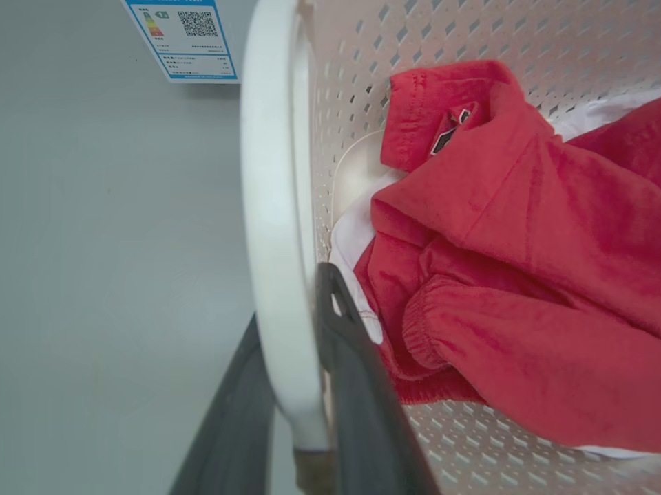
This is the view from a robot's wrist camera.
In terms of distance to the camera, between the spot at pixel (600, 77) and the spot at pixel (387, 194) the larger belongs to the spot at pixel (600, 77).
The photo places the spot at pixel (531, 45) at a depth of 178 millimeters.
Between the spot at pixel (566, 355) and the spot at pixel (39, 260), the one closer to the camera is the spot at pixel (566, 355).
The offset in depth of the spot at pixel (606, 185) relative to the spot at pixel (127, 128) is -93 millimeters.
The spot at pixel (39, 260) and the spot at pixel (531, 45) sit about 321 millimeters from each other.
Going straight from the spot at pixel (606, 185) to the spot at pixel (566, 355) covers 71 millimeters.
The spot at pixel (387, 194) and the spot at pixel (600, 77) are 148 millimeters apart.
